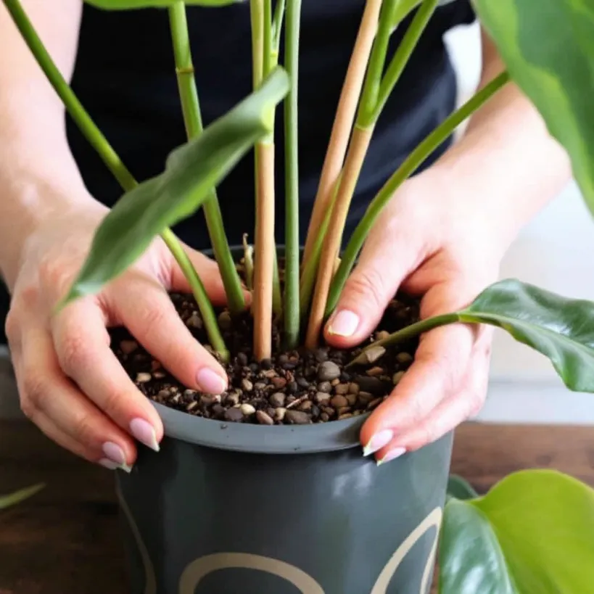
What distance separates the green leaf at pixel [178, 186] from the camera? Roughly 47.9 centimetres
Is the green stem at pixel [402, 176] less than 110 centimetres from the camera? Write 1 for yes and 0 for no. 1
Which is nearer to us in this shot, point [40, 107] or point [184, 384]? Point [184, 384]
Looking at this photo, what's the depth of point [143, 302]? Roughly 75.5 centimetres
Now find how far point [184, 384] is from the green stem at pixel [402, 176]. Roughly 19.4 centimetres
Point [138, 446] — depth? Roughly 72.4 centimetres
